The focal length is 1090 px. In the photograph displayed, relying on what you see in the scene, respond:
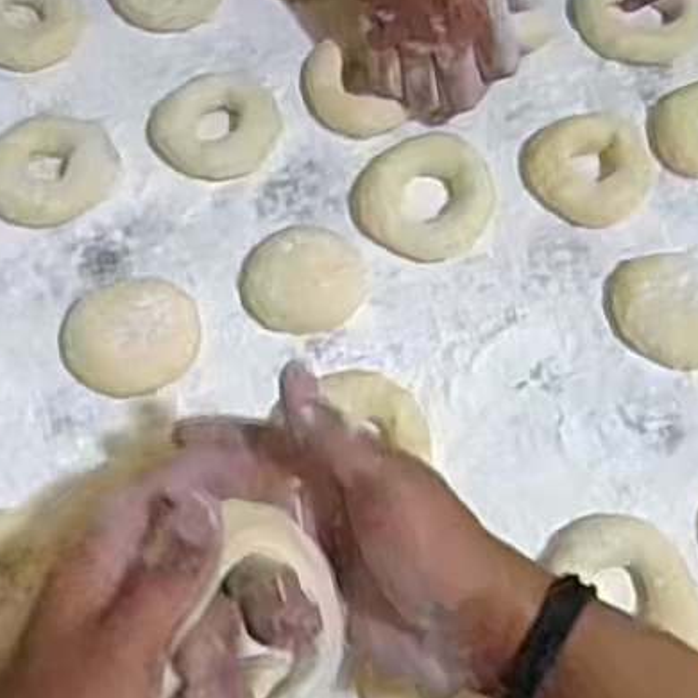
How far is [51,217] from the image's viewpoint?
61.9 centimetres

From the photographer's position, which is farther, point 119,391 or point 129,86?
point 129,86

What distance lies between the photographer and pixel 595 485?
56.5cm

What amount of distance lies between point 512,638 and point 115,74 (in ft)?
1.44

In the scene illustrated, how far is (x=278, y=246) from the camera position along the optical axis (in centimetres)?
59.7

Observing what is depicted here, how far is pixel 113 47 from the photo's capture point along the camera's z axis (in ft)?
2.20

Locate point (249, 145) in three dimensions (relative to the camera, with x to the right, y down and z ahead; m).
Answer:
(-0.058, -0.119, 0.631)

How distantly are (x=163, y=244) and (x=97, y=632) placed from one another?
0.28 meters

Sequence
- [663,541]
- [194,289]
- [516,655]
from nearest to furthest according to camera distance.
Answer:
1. [516,655]
2. [663,541]
3. [194,289]

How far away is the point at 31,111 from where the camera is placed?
0.65m

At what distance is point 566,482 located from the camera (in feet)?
1.85

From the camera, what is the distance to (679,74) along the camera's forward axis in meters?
0.67

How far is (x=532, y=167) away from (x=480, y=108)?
2.27 inches

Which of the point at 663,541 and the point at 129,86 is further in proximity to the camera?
the point at 129,86

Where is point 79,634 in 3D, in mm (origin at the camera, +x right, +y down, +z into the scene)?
(-93, 98, 387)

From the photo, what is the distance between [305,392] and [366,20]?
11.53 inches

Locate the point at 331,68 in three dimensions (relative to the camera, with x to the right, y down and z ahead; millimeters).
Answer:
(-10, -170, 653)

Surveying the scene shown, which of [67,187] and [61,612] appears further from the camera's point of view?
[67,187]

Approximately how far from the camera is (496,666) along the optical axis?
0.39 metres

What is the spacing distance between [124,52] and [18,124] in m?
0.08

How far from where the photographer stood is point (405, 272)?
614 mm

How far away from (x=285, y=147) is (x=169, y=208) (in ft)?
0.25

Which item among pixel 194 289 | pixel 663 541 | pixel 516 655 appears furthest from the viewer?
pixel 194 289
